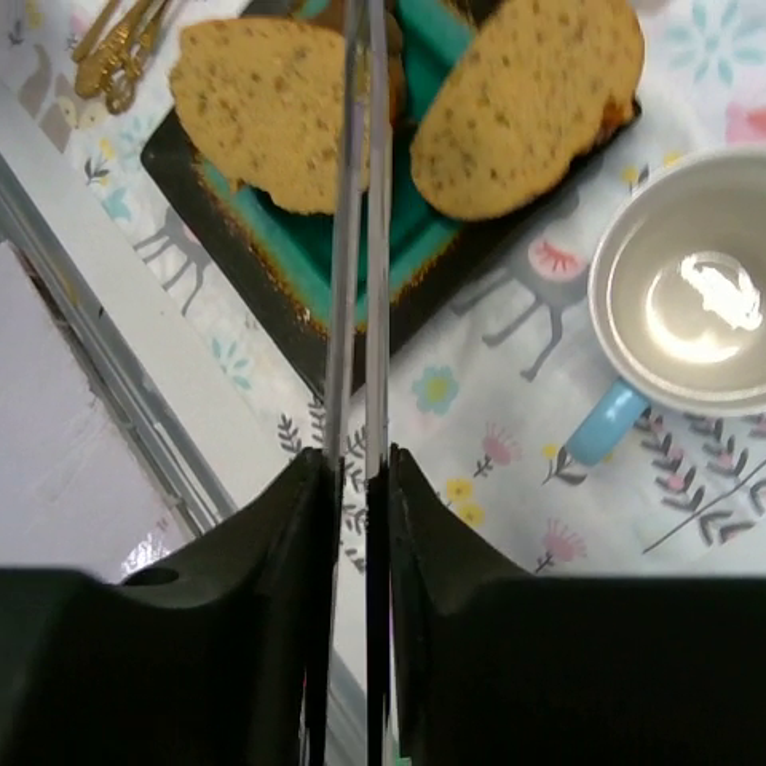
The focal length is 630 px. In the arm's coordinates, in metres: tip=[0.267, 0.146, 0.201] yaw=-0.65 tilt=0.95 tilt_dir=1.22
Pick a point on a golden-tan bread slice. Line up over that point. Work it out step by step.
Golden-tan bread slice: pixel (544, 80)
Spot straight below the gripper: (511, 425)
Error right in the picture ≈ 0.025 m
Error up in the picture ≈ 0.147 m
Picture right, in the arm's axes = (cos(yaw), sin(yaw)) = (cos(-0.65), sin(-0.65)) = (0.796, -0.605)
Picture up, in the arm's axes = (-sin(yaw), cos(yaw)) = (0.605, 0.796)
Move = error right · picture right + error up · picture up = 0.025 · (0.796, -0.605) + 0.147 · (0.605, 0.796) = (0.109, 0.102) m
Goal = tip + move = (0.267, 0.146) + (0.109, 0.102) = (0.376, 0.248) m
Distance to move = √(0.109² + 0.102²) = 0.149 m
Lined up already (within 0.02 m)? 0.149 ≥ 0.02, so no
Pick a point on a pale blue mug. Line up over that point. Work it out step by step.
Pale blue mug: pixel (739, 272)
Spot straight below the gripper: (511, 425)
Error right in the picture ≈ 0.102 m
Error up in the picture ≈ 0.070 m
Picture right, in the arm's axes = (cos(yaw), sin(yaw)) = (cos(-0.65), sin(-0.65)) = (0.796, -0.605)
Picture up, in the arm's axes = (-sin(yaw), cos(yaw)) = (0.605, 0.796)
Move = error right · picture right + error up · picture up = 0.102 · (0.796, -0.605) + 0.070 · (0.605, 0.796) = (0.124, -0.006) m
Goal = tip + move = (0.267, 0.146) + (0.124, -0.006) = (0.391, 0.140) m
Distance to move = √(0.124² + (-0.006)²) = 0.124 m
Lined up already (within 0.02 m)? 0.124 ≥ 0.02, so no
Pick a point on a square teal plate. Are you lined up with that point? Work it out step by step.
Square teal plate: pixel (272, 251)
Spot straight below the gripper: (511, 425)
Error right in the picture ≈ -0.133 m
Error up in the picture ≈ 0.097 m
Picture right, in the arm's axes = (cos(yaw), sin(yaw)) = (cos(-0.65), sin(-0.65)) = (0.796, -0.605)
Picture up, in the arm's axes = (-sin(yaw), cos(yaw)) = (0.605, 0.796)
Move = error right · picture right + error up · picture up = -0.133 · (0.796, -0.605) + 0.097 · (0.605, 0.796) = (-0.047, 0.158) m
Goal = tip + move = (0.267, 0.146) + (-0.047, 0.158) = (0.220, 0.304) m
Distance to move = √((-0.047)² + 0.158²) = 0.165 m
Lined up (within 0.02 m)? 0.165 ≥ 0.02, so no
